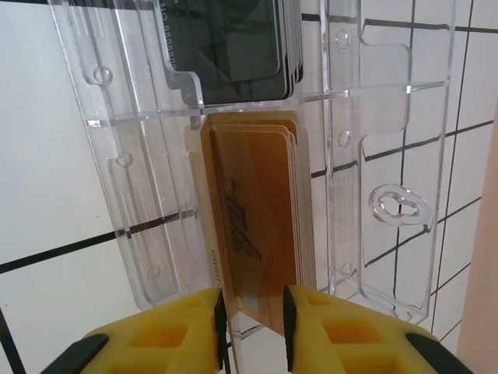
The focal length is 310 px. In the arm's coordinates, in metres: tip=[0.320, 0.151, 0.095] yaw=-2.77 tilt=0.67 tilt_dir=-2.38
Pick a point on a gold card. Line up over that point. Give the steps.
Gold card: pixel (249, 226)
Where the gripper would land: (160, 231)
Gap right in the picture ≈ 0.014 m
Gap up in the picture ≈ 0.016 m
Picture right, in the arm's axes = (cos(yaw), sin(yaw)) = (cos(-2.77), sin(-2.77)) = (-0.932, -0.363)
Picture up, in the arm's axes = (-sin(yaw), cos(yaw)) = (0.363, -0.932)
Move = gap right × picture right + gap up × picture up = 0.014 × (-0.932, -0.363) + 0.016 × (0.363, -0.932) = (-0.007, -0.020) m
Goal = tip + move = (0.320, 0.151) + (-0.007, -0.020) = (0.313, 0.131) m
Length of the move = √((-0.007)² + (-0.020)²) = 0.021 m
Lined up to begin with (within 0.02 m)? 0.021 ≥ 0.02, so no
